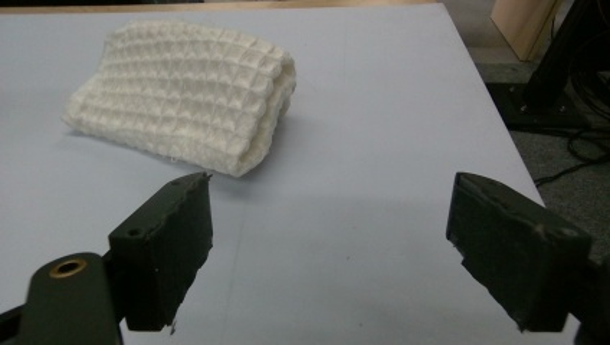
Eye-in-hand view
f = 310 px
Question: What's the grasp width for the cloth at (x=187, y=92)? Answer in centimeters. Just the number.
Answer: 8.3

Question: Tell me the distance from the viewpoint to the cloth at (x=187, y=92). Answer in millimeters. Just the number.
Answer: 187

